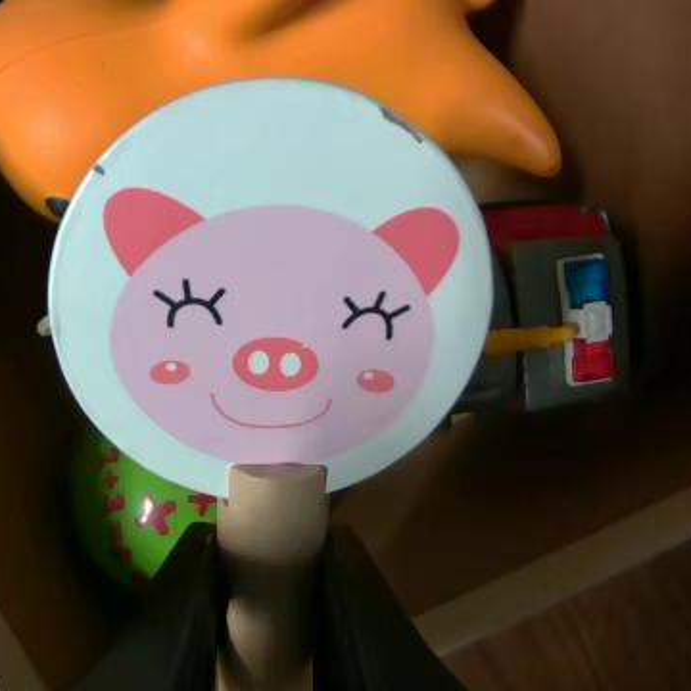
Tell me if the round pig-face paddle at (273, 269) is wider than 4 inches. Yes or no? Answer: No
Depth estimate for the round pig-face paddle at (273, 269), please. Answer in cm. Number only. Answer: 8.0
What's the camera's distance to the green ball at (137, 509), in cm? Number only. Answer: 14.6
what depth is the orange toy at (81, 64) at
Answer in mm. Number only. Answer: 143
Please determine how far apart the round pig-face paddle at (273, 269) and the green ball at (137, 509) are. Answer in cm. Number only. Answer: 8.8
